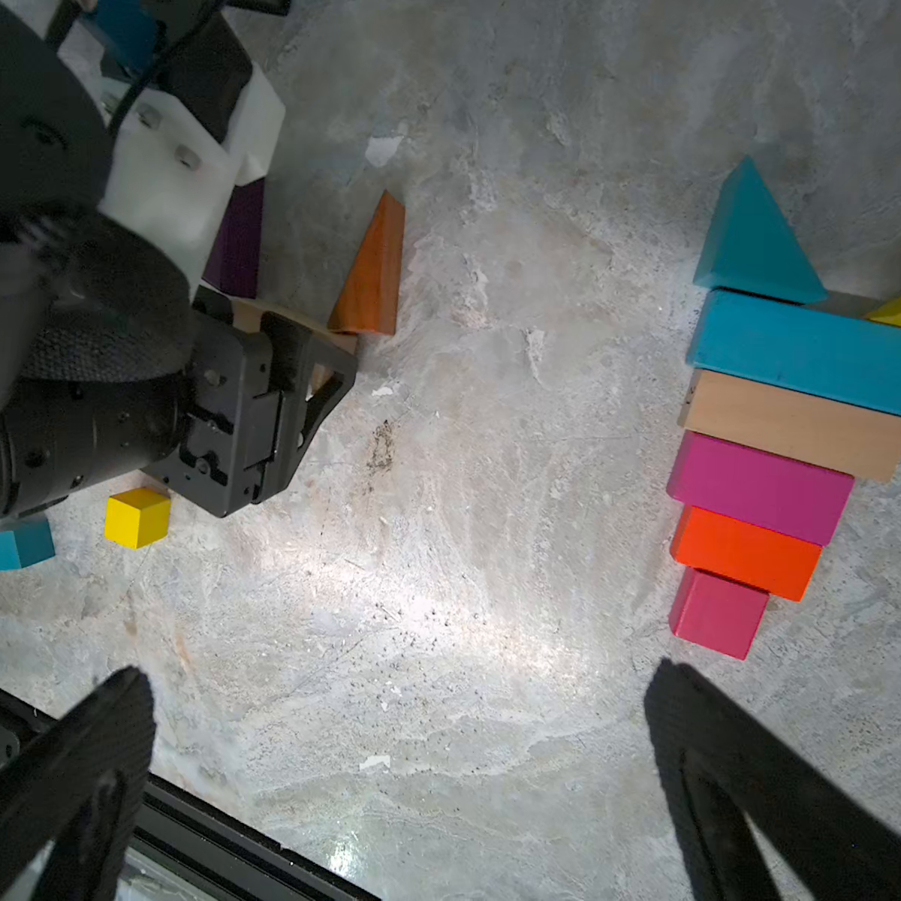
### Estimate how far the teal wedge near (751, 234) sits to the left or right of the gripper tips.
0.137 m to the right

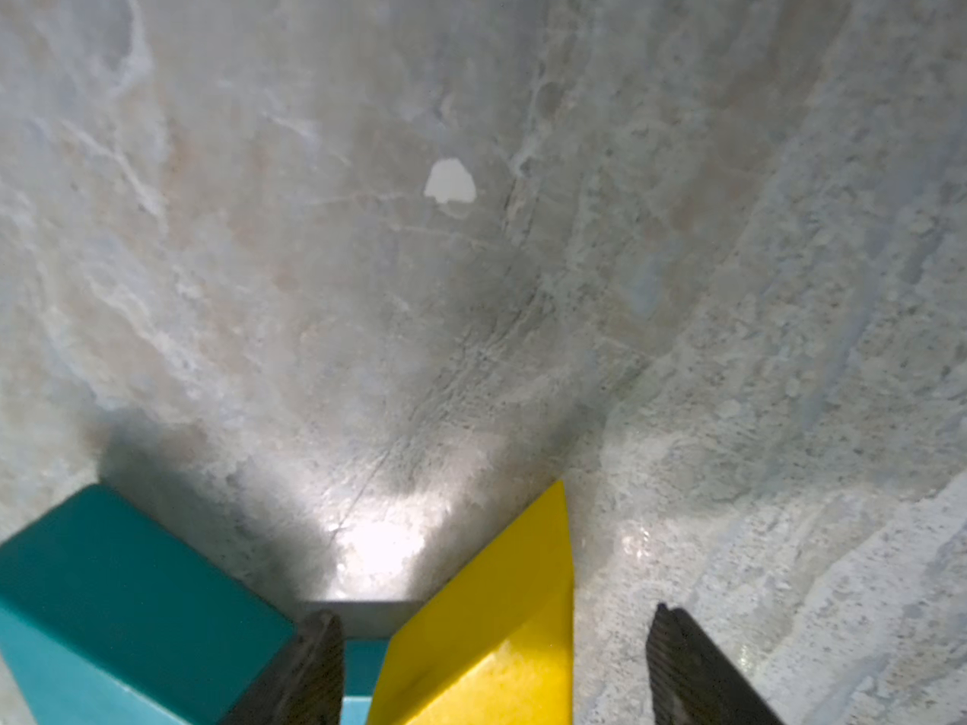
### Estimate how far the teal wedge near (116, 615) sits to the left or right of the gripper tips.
0.069 m to the left

